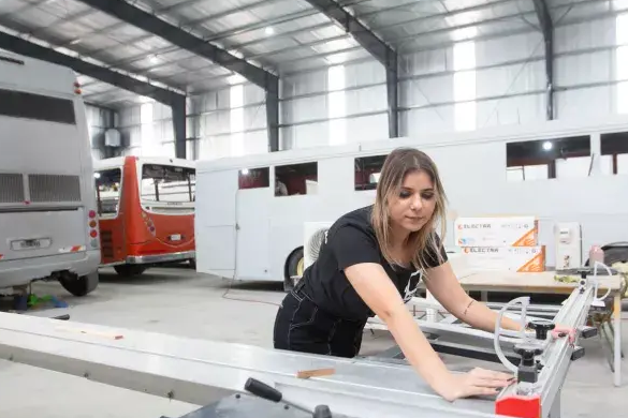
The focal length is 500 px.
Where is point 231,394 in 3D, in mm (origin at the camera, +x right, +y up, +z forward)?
(-181, -419, 1114)

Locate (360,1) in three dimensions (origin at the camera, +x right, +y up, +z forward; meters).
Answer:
(1.13, 4.83, 11.81)

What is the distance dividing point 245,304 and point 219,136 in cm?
1250

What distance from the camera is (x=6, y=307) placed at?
6.89 meters

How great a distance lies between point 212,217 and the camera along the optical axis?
8.45 m

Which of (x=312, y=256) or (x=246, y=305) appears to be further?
(x=246, y=305)

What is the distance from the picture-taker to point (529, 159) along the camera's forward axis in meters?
5.90

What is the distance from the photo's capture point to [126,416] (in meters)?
2.84

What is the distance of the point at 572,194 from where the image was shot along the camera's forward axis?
5.47 meters

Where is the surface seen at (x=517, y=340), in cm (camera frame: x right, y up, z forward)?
(67, -43, 155)

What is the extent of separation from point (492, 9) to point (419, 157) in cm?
1215

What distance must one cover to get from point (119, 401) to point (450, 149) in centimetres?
466

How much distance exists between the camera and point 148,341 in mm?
1622

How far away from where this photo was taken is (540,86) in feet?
41.6

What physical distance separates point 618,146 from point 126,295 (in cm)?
712

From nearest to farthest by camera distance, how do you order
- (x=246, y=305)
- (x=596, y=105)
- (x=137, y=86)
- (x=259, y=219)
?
1. (x=246, y=305)
2. (x=259, y=219)
3. (x=596, y=105)
4. (x=137, y=86)

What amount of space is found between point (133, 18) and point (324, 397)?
40.8 feet

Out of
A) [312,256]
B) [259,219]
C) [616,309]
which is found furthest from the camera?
[259,219]

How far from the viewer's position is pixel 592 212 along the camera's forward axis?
5355 mm

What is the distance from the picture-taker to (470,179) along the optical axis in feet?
19.7

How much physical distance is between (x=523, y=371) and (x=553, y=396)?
0.18 metres

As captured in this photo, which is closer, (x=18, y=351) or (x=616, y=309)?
(x=18, y=351)

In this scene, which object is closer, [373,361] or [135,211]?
[373,361]
